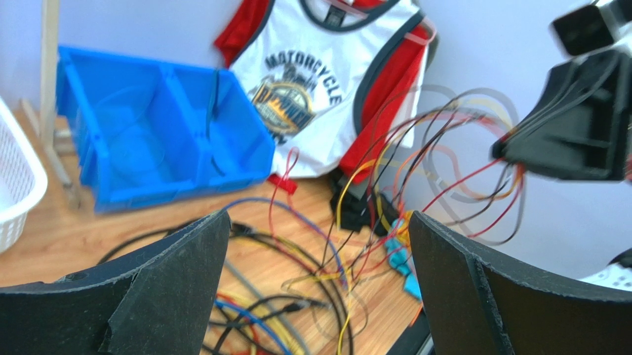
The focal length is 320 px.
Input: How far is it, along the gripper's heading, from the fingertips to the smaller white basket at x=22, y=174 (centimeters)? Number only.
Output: 17.0
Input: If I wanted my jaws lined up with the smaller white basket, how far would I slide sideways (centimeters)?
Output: 36.4 left
